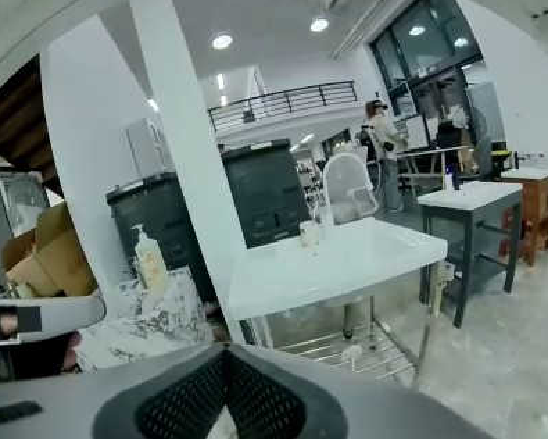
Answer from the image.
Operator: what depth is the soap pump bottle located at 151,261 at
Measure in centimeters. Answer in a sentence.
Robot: The camera is separated from the soap pump bottle located at 151,261 by 80.7 cm.
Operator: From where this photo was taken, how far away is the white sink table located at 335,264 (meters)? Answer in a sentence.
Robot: Relative to the camera, the white sink table located at 335,264 sits at a depth of 0.687 m.
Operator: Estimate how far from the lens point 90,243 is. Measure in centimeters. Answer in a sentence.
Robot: In this image, the depth of point 90,243 is roughly 102.6 cm.
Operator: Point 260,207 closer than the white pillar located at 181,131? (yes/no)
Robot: No
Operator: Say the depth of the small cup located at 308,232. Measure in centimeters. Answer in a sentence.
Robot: Along the camera's viewing axis, the small cup located at 308,232 is 91.7 cm out.
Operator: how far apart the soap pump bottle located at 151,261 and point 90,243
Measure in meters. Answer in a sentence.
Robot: As the crow flies, the soap pump bottle located at 151,261 to point 90,243 is 0.679 m.
